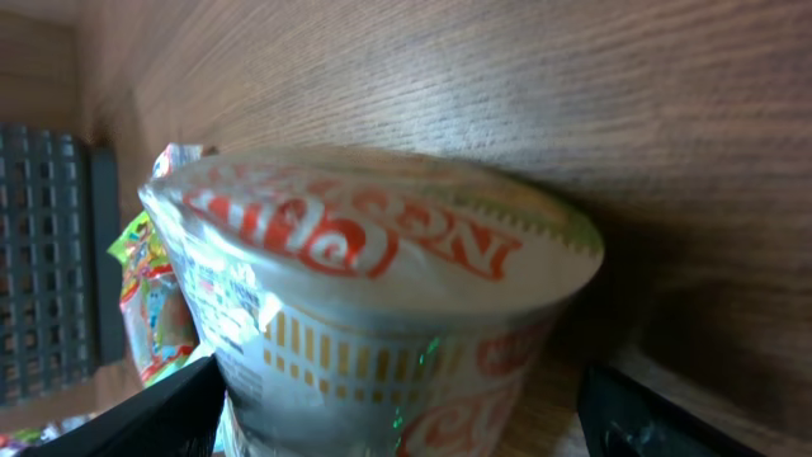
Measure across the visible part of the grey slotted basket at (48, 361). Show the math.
Actual size: about 33.7 cm
Edges: (48, 132), (48, 391)
Size in pixels = 391 - 132 = 259 px
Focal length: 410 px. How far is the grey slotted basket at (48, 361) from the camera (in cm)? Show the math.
Depth = focal length * actual size / size in pixels = 410 * 33.7 / 259 = 53.3 cm
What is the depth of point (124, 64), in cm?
50.7
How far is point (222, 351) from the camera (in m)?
0.08
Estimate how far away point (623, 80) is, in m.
0.10
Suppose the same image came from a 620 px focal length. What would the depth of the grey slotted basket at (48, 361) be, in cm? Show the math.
Depth = focal length * actual size / size in pixels = 620 * 33.7 / 259 = 80.7 cm
